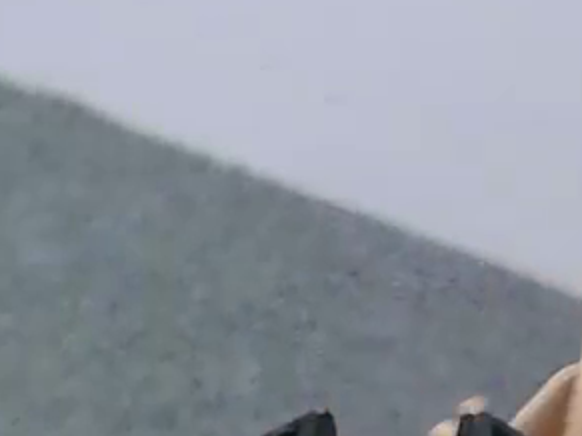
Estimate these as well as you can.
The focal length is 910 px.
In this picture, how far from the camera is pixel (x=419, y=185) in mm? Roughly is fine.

I'd say 466 mm.

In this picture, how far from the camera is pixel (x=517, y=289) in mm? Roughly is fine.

I'd say 433 mm.

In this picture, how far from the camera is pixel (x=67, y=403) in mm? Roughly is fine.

I'd say 367 mm.

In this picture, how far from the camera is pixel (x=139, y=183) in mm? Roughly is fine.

I'd say 466 mm.

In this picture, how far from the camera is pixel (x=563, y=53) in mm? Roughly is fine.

I'd say 391 mm.

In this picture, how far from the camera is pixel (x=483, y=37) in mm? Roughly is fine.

I'd say 405 mm.

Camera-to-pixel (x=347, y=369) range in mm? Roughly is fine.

I'd say 389 mm.

